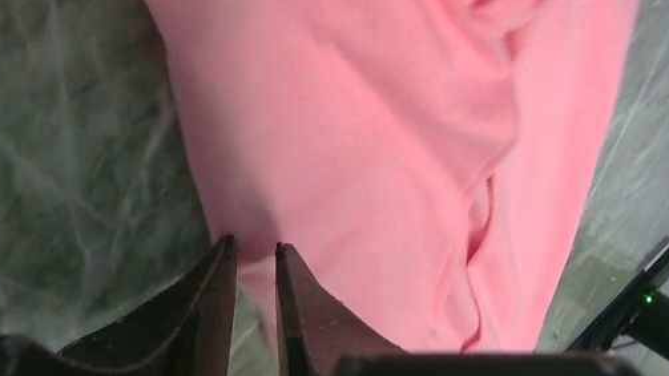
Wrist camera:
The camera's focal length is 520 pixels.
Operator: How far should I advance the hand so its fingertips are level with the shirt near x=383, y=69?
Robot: Approx. 4.1 centimeters.
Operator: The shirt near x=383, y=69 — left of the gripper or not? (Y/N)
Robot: N.
